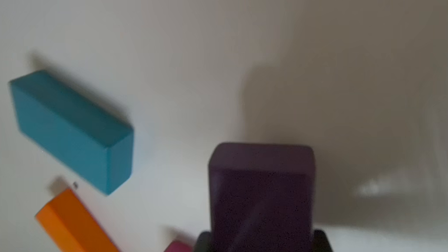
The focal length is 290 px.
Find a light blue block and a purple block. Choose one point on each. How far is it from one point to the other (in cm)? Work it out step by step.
Light blue block: pixel (82, 135), depth ≈ 12.2 cm
Purple block: pixel (262, 177), depth ≈ 8.1 cm
Offset across the image ≈ 7.4 cm
Depth offset = 12.2 - 8.1 = 4.1 cm
Distance = √(offset across the image² + depth offset²) = √(7.4² + 4.1²) = 8.5 cm
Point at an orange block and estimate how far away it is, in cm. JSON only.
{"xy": [71, 226], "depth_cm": 17.0}
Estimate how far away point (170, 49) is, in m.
0.106
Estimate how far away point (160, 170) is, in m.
0.133
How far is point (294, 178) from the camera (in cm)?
7.9
